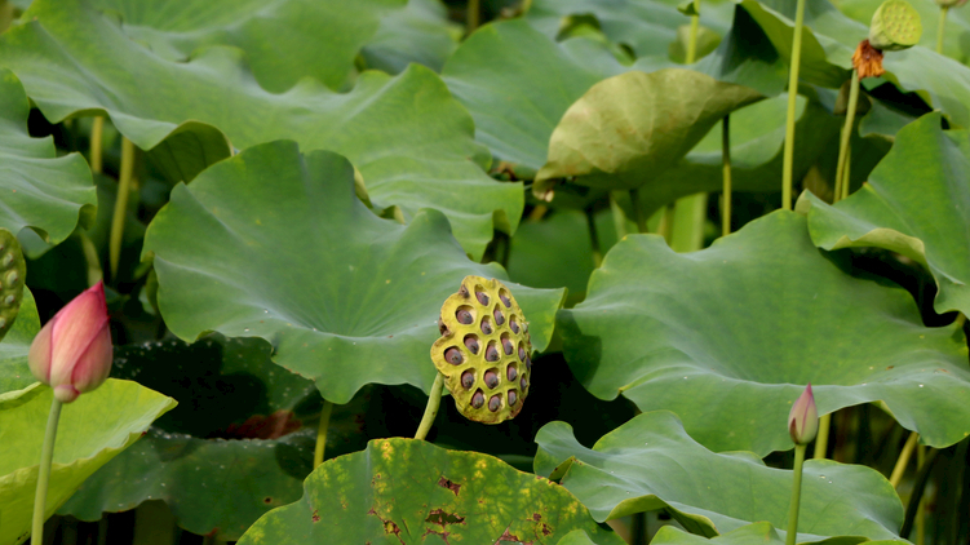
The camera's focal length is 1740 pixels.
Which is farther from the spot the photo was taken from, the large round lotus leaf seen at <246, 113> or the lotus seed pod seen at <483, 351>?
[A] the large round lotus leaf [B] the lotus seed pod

A

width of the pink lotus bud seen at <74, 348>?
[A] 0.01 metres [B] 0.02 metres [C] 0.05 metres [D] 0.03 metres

C

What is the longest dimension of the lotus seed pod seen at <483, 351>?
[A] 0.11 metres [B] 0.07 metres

A

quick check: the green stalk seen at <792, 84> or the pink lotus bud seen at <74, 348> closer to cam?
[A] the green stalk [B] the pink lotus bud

B

